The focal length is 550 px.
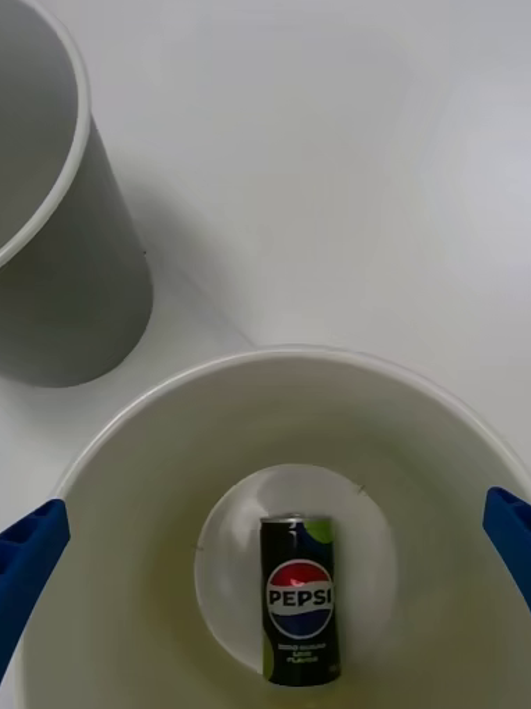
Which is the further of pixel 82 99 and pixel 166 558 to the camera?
pixel 166 558

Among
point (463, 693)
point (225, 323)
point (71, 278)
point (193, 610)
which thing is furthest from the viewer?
point (225, 323)

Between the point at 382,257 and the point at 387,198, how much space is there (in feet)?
0.198

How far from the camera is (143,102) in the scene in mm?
543

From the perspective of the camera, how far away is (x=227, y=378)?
23.4 cm

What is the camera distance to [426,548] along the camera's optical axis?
348 mm

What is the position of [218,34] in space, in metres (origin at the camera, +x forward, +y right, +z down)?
(0.562, -0.048, -0.332)

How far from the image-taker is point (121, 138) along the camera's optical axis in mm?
533

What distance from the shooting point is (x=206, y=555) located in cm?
40.6

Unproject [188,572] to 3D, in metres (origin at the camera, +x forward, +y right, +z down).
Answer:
(0.390, -0.055, 0.156)

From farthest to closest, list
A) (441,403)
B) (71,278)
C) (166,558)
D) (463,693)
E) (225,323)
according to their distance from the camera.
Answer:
(225,323) > (166,558) > (71,278) > (463,693) > (441,403)

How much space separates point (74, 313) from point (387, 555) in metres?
0.278

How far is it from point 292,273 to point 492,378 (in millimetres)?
190

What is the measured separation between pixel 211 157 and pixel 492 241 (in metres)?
0.269

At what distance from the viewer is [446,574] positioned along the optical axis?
0.313m

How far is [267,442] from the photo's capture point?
1.167ft

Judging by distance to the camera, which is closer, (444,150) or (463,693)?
(463,693)

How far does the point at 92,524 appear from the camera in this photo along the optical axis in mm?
240

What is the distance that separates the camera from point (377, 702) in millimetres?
308

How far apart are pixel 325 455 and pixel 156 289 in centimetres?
21.5

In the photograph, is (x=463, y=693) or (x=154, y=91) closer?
(x=463, y=693)

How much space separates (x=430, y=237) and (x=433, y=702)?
0.357 m

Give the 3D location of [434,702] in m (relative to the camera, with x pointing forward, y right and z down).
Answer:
(0.268, 0.084, 0.174)
